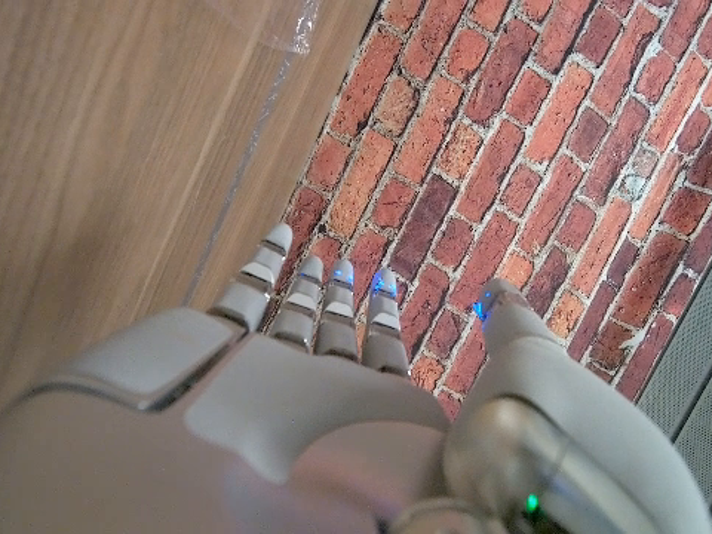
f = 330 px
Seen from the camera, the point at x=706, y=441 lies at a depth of 41.7 inches.
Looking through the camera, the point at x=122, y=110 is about 7.4 inches away.
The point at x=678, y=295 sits 24.9 inches from the camera.
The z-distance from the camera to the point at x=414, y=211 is 24.3 inches.
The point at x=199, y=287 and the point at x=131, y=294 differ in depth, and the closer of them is the point at x=131, y=294.
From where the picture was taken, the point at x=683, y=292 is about 24.9 inches away.
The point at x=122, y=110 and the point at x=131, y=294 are 5.5 inches apart.
